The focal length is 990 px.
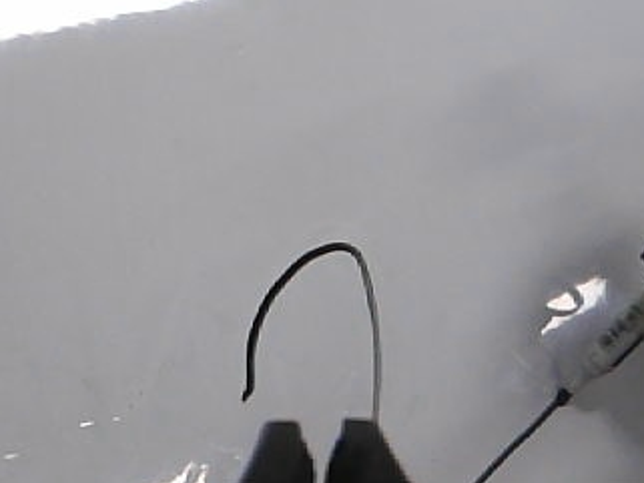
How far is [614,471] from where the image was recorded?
43.9 centimetres

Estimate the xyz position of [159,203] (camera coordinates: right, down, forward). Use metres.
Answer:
(-0.062, -0.015, 0.377)

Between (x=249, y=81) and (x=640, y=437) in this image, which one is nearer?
(x=249, y=81)

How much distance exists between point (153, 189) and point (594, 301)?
0.710 feet

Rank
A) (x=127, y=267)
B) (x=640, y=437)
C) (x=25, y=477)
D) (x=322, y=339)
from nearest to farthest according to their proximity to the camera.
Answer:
(x=25, y=477) → (x=127, y=267) → (x=322, y=339) → (x=640, y=437)

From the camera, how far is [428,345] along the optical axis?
414 millimetres

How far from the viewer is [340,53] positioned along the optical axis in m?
0.440

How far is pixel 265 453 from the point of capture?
9.9 cm

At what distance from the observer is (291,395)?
378mm

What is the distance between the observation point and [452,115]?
18.11 inches

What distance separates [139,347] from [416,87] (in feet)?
0.602

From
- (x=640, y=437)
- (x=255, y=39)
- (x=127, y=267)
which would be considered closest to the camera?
(x=127, y=267)

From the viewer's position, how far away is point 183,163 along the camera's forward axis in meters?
0.387

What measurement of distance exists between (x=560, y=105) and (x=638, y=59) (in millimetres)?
71

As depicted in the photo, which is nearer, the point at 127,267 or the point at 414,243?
the point at 127,267

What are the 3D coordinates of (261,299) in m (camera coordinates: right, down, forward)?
(-0.023, 0.023, 0.385)

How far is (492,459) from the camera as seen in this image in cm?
41.0

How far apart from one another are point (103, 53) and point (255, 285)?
109 millimetres

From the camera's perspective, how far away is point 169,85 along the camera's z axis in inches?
15.52

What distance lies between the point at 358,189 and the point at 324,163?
0.061 ft

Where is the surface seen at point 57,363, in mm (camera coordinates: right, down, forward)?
(-90, 42, 340)

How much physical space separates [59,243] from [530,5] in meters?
0.281

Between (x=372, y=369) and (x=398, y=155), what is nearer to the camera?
(x=372, y=369)
